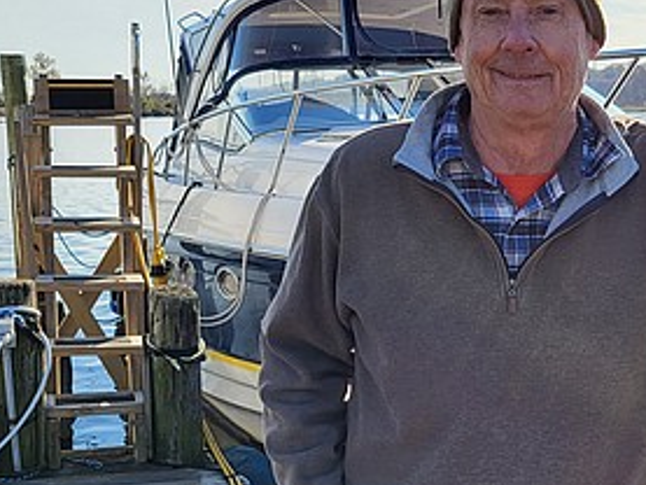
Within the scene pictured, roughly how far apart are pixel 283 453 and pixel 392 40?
5.85 meters

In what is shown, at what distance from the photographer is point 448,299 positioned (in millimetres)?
1840

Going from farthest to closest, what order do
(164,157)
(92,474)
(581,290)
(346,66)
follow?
1. (164,157)
2. (346,66)
3. (92,474)
4. (581,290)

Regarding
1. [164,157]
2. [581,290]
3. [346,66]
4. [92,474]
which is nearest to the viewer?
[581,290]

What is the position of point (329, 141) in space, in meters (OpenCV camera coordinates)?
(0.05, -0.55, 6.55)

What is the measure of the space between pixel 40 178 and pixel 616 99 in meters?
3.12

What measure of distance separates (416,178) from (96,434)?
29.5 feet

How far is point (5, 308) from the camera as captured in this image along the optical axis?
584 cm

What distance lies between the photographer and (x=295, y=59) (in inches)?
302

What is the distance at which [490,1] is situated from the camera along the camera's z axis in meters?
1.89

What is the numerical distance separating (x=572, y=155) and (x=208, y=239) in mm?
5532

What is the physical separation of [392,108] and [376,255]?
15.6 feet

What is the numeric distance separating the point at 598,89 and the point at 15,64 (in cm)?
332

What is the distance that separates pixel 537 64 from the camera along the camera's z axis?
1846mm

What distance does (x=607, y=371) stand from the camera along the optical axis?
5.92ft

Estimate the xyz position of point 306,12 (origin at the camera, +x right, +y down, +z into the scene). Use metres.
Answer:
(-0.09, -1.44, 7.67)

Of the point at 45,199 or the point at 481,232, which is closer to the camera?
the point at 481,232

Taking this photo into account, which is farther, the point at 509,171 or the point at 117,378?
the point at 117,378

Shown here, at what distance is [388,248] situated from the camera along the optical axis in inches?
74.8

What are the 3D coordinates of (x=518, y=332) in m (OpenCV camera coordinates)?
(0.30, 0.14, 1.80)

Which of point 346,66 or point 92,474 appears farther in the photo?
point 346,66

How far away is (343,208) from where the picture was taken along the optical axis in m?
1.96

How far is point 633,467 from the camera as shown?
1.86m
